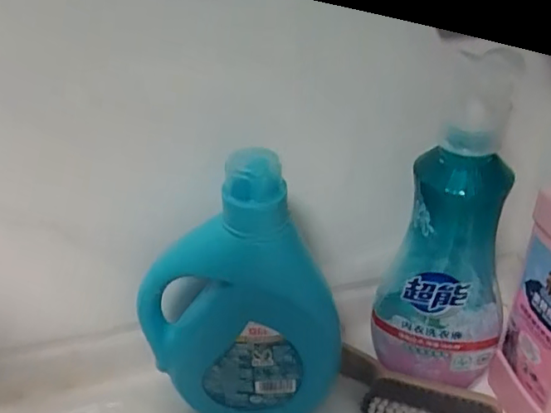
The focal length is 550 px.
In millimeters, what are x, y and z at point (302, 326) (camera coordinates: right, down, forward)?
(22, 99, 453)

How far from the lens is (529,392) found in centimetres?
42.8

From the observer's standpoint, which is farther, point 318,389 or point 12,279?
point 318,389

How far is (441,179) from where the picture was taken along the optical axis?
0.37 m

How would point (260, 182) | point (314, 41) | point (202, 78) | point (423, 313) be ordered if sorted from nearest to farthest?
point (314, 41)
point (202, 78)
point (260, 182)
point (423, 313)

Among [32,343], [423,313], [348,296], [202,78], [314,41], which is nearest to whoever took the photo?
[314,41]

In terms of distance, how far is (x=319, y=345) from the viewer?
1.540ft

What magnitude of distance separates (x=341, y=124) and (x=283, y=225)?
11.8 cm

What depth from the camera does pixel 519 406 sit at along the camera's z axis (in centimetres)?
47.9

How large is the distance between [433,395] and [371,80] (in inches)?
10.08

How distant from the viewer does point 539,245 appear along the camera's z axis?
0.39 meters

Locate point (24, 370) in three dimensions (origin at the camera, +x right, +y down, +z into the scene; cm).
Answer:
(-21.7, 14.2, 47.5)

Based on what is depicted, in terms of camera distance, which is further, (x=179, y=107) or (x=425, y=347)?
(x=425, y=347)

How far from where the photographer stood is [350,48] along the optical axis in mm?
309

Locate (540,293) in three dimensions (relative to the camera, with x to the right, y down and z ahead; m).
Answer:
(0.190, 0.063, 0.393)

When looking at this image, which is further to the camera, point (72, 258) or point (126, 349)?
point (126, 349)

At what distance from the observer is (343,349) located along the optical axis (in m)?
0.48

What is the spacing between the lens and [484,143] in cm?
36.8

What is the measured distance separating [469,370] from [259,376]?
17.3cm

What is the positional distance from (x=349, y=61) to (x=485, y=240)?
0.17 m

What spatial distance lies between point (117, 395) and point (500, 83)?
412 mm

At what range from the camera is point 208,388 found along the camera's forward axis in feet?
1.44

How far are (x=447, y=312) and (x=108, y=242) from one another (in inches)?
10.54
